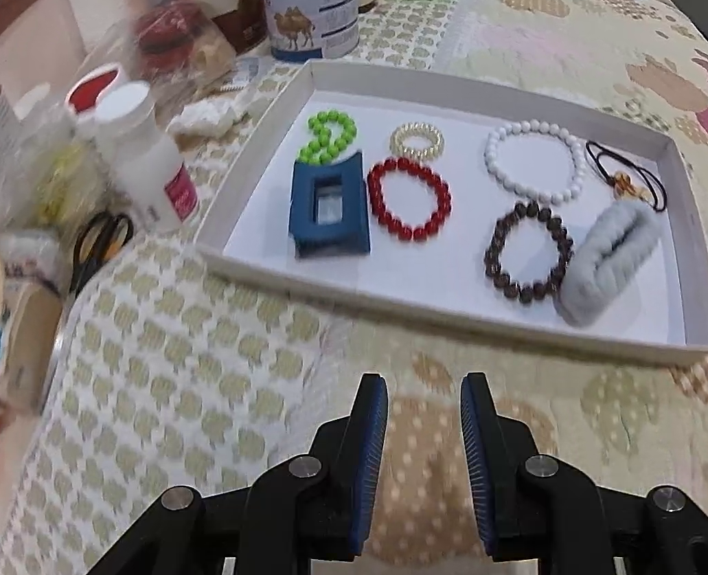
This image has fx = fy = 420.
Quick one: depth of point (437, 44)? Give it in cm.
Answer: 39.8
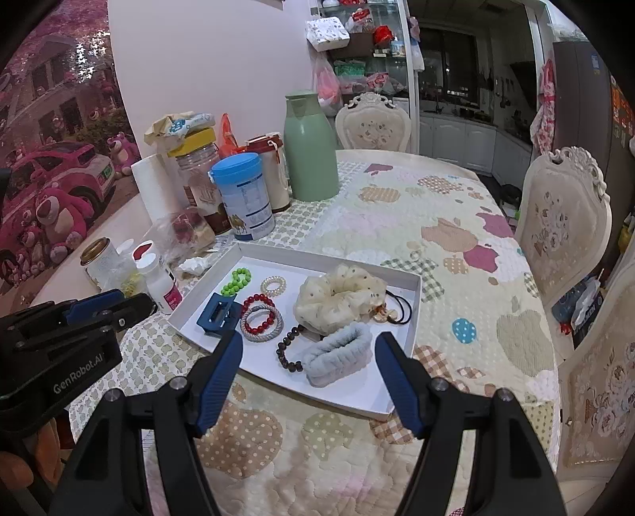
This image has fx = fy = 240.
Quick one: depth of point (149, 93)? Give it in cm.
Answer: 38.5
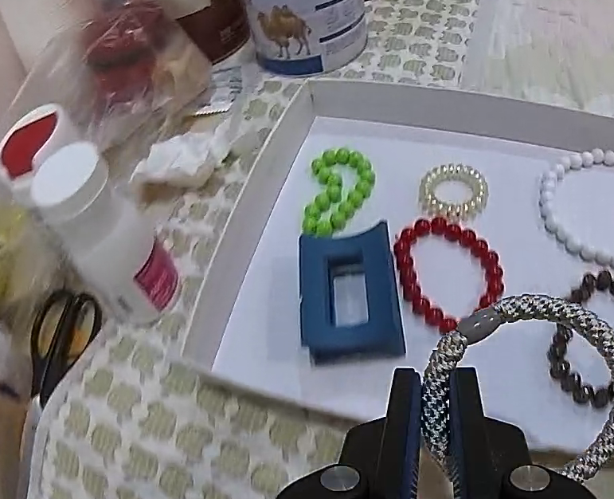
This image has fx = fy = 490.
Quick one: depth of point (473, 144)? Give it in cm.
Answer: 30.9
